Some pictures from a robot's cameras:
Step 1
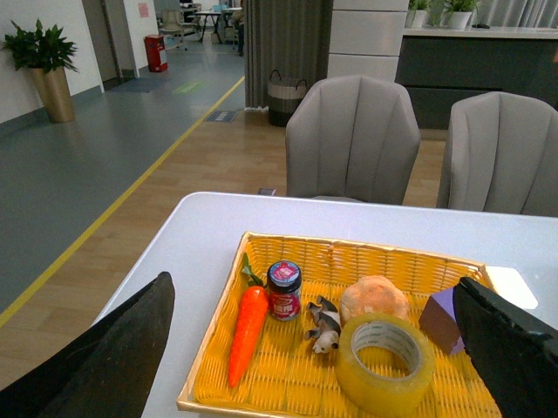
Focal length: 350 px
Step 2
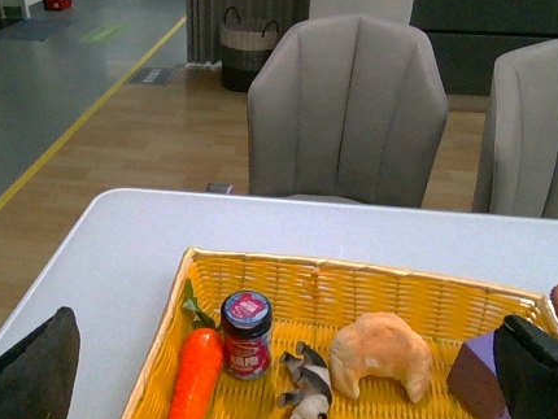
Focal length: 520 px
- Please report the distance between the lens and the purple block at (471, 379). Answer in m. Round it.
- 0.47 m
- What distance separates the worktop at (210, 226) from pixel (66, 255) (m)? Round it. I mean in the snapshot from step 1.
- 1.43 m
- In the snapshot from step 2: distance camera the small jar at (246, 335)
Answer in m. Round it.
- 0.45 m
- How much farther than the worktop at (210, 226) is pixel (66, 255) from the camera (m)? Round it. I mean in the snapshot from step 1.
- 1.05 m
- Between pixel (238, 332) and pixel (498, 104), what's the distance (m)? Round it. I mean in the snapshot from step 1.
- 0.94 m
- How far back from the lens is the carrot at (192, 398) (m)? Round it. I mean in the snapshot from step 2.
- 0.44 m
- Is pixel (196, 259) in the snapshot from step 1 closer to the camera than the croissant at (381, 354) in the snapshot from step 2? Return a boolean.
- false
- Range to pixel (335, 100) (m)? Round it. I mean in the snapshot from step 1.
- 1.02 m
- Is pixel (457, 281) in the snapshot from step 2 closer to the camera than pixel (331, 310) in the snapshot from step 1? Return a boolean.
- false
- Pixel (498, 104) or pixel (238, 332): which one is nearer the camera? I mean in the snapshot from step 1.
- pixel (238, 332)
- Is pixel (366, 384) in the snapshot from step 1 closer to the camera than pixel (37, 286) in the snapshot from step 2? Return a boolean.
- true
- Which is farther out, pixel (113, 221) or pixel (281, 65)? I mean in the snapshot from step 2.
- pixel (281, 65)
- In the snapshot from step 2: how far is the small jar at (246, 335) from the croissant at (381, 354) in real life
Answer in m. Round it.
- 0.13 m
